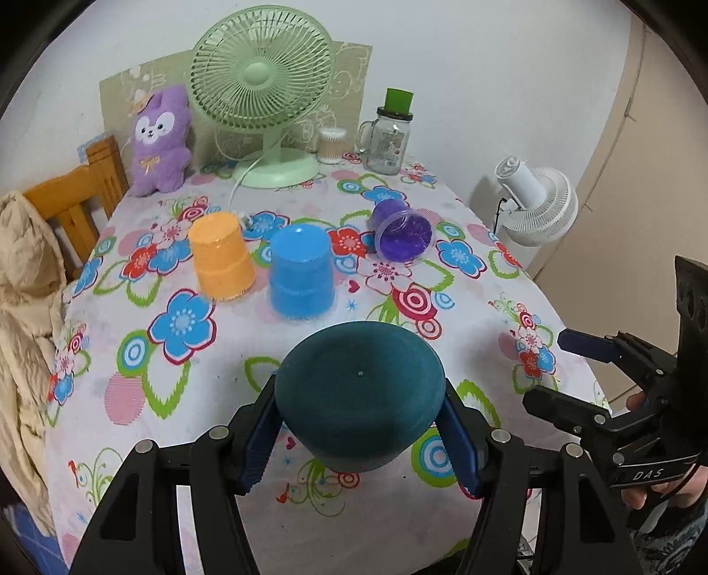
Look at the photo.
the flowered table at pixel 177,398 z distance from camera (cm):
19.8
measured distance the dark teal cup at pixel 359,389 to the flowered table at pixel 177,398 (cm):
20.4
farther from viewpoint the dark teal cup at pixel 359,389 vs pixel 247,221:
pixel 247,221
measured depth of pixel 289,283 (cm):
22.9
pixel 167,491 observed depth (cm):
5.4
